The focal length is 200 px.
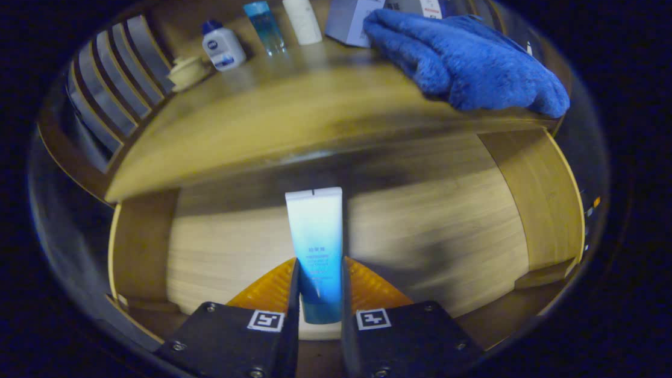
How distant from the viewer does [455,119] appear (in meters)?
0.108

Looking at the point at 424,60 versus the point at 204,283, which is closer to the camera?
the point at 424,60

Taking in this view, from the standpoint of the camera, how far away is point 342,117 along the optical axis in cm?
12.2

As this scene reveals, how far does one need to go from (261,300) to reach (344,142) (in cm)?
11.0

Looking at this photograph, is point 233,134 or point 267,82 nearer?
point 233,134

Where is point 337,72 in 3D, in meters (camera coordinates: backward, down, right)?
(-0.164, -0.132, 0.004)

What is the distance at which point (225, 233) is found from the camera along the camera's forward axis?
0.212 m

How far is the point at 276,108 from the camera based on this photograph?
5.51 inches

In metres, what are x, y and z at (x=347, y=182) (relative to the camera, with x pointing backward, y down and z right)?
(-0.226, -0.008, 0.013)

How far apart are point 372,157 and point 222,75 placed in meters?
0.297

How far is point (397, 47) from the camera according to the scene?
10.9 centimetres

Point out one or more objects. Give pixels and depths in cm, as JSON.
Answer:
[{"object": "tube", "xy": [316, 245], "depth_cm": 13.2}, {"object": "desk", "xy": [270, 119], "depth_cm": 13.3}, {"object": "open drawer", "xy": [444, 226], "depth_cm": 18.1}]

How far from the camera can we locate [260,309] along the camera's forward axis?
0.233 feet

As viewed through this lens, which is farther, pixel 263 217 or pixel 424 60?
pixel 263 217

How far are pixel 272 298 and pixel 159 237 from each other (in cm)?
25.6

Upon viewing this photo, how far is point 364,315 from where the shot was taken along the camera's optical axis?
0.216ft

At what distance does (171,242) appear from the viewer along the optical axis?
8.27 inches

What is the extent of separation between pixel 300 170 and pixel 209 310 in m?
0.210
